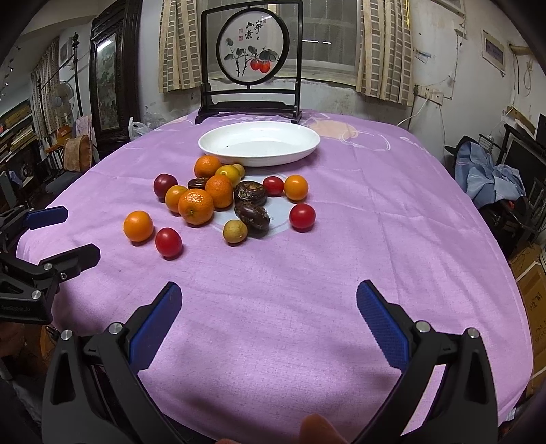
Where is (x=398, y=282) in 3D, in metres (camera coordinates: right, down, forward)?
(0.128, 0.060, 0.176)

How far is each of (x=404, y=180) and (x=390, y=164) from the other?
6.7 cm

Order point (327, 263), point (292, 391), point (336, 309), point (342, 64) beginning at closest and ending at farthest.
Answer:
point (292, 391)
point (336, 309)
point (327, 263)
point (342, 64)

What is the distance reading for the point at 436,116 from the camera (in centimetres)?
88.4

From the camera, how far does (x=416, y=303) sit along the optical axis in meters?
0.16

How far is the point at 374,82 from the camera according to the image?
2.549ft

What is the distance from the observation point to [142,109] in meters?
1.34

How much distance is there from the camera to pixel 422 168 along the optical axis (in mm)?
392

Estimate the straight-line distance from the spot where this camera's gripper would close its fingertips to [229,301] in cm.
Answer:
6.1

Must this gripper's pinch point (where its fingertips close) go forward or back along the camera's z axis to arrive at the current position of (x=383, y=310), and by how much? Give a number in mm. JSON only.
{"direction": "back", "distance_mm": 53}

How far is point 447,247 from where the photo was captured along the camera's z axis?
204 millimetres

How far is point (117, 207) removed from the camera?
27.6cm

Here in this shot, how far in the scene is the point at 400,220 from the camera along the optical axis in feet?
0.83

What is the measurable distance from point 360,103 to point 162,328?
4.452 feet

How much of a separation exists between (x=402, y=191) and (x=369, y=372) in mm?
302

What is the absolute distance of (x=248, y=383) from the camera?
112 mm

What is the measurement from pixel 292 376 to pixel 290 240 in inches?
5.65

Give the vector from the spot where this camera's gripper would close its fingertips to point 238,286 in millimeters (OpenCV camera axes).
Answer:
(-30, 20, 52)

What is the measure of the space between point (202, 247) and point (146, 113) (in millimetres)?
1768

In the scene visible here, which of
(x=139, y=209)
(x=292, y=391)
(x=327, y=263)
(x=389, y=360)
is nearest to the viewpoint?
(x=389, y=360)

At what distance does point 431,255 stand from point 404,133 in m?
0.61

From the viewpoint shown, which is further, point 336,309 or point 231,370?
point 336,309

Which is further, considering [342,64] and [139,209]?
[342,64]

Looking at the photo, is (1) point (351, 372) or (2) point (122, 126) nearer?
(1) point (351, 372)

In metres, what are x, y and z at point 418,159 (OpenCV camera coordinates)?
(0.388, -0.168, 0.432)

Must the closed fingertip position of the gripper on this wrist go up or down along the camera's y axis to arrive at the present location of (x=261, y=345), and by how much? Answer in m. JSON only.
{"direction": "down", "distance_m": 0.054}

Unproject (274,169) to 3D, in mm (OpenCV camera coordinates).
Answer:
(7, -93, 358)
